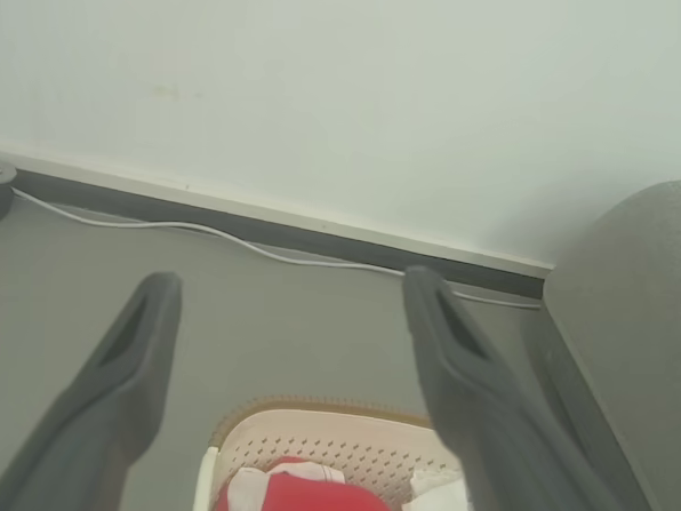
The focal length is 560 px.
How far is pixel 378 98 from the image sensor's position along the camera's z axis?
2.403 feet

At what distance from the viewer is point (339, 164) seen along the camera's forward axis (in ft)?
2.617

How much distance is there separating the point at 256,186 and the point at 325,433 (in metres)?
0.414

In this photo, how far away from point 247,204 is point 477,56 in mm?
372

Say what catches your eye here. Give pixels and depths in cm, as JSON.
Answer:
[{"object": "basket", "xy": [311, 442], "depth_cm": 51.5}]

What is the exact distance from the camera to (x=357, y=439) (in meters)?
0.522

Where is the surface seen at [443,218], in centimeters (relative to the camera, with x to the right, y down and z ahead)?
(16.3, -5.8, 88.2)

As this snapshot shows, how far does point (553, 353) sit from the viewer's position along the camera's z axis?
789 millimetres

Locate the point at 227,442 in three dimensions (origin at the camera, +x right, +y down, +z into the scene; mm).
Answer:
(-89, 150, 444)

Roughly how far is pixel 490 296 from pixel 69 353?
0.667 meters

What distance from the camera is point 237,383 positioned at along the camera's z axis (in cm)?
66.3

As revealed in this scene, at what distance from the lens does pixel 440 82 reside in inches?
28.57

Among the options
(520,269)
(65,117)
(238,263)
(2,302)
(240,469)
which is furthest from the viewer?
(520,269)

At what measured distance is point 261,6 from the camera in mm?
641

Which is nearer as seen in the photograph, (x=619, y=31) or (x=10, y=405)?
(x=10, y=405)

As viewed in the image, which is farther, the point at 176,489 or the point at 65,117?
the point at 65,117

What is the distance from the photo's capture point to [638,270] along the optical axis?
658 mm

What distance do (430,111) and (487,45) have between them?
10.8cm
